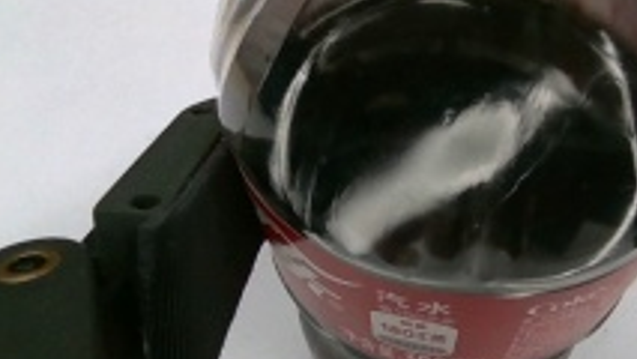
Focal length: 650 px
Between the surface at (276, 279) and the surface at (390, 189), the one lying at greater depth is the surface at (276, 279).
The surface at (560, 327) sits 8cm from the camera.
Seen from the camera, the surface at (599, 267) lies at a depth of 7cm.
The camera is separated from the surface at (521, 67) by 7cm.
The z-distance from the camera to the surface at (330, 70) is 7cm.
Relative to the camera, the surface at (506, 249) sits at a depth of 7cm.
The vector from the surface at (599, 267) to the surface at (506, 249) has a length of 1cm.
